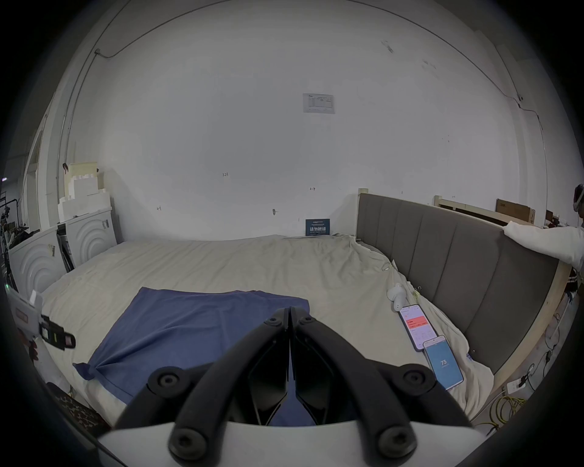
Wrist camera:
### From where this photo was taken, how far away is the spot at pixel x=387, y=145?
Approximately 107.8 cm

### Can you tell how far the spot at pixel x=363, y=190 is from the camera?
Approximately 109.7 cm

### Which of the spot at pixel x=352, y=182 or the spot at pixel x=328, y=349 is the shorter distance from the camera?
The spot at pixel x=328, y=349

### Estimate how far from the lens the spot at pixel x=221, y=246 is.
Approximately 103.9 cm

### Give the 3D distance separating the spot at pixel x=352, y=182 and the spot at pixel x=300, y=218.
Approximately 45.3 cm

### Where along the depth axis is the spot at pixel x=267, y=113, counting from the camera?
Approximately 100.6 cm

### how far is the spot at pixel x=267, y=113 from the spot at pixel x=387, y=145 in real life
Approximately 91.6 cm

